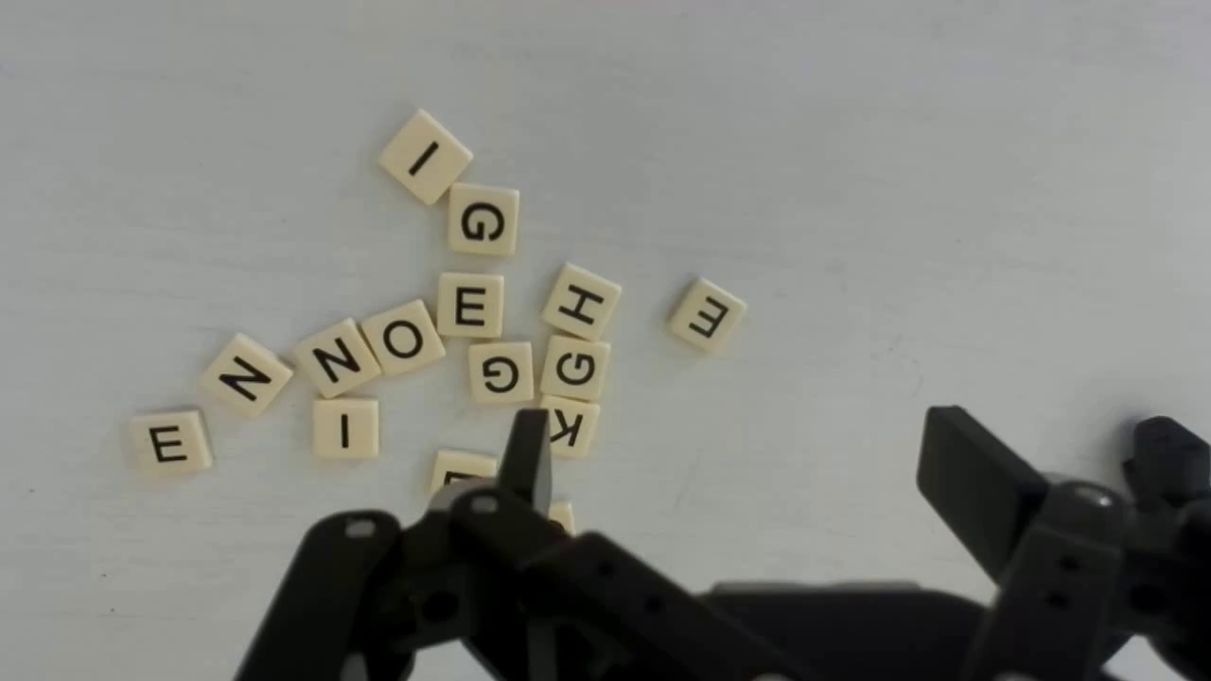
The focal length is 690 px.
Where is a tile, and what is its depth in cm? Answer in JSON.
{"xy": [427, 157], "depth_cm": 18.5}
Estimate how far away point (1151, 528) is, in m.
0.115
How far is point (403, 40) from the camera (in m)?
0.178
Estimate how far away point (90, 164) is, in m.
0.178
